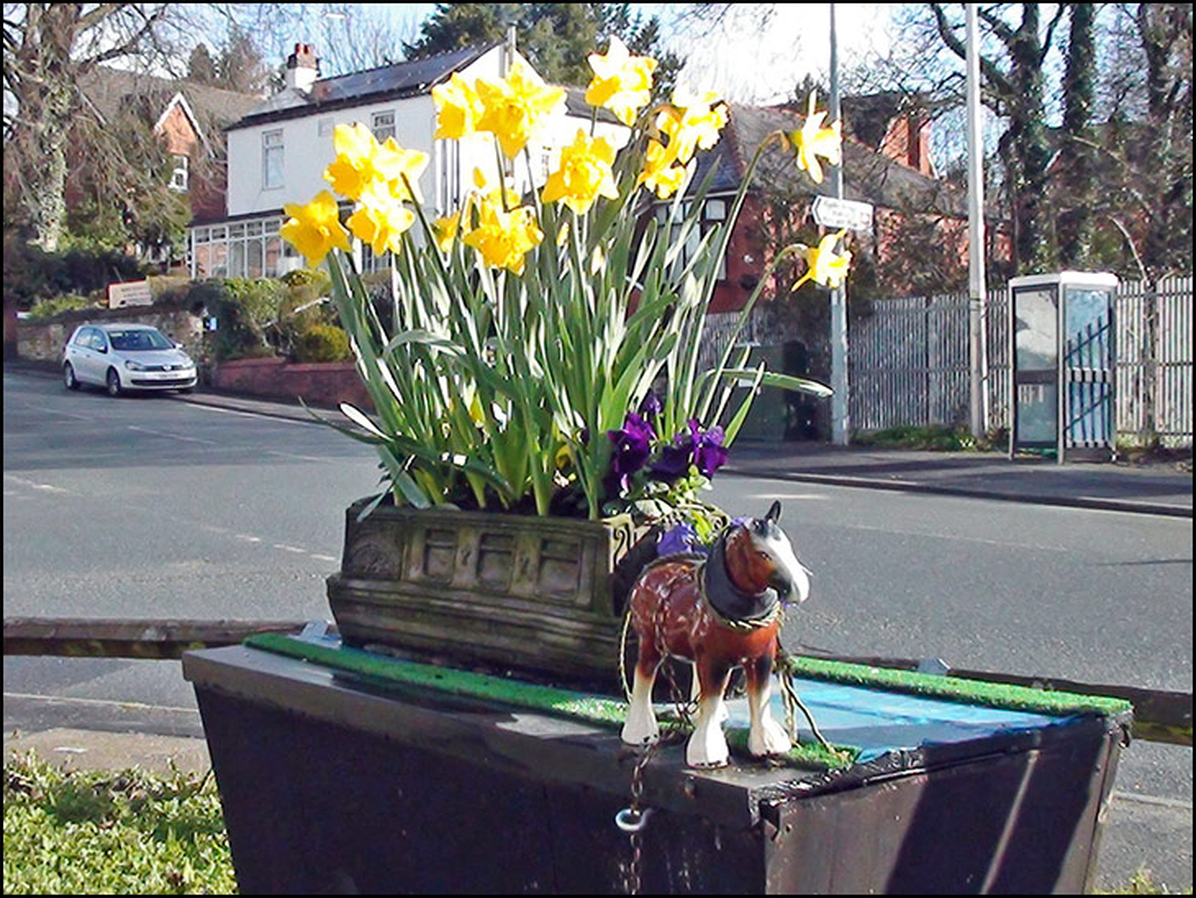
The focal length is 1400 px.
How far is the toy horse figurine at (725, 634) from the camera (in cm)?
193.1
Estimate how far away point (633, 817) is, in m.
1.987
